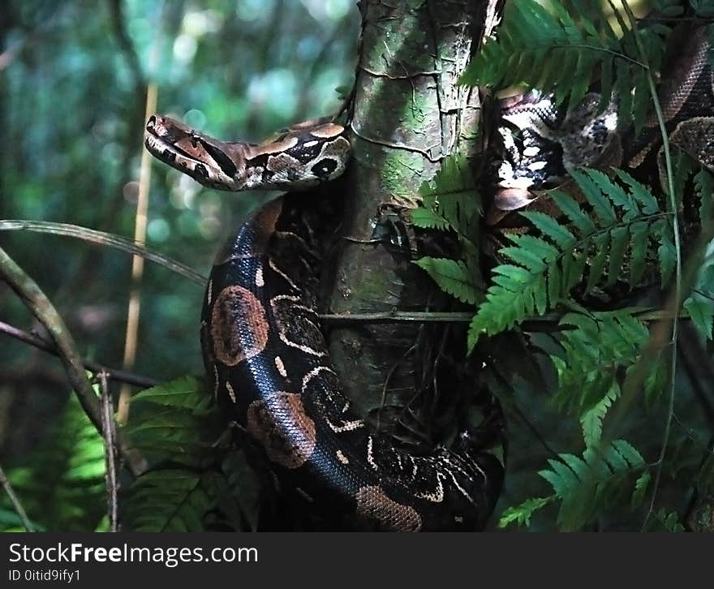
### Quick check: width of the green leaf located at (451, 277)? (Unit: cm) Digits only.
1.7

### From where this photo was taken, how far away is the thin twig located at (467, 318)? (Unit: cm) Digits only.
54.8

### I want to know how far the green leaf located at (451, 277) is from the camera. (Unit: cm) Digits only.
52.8

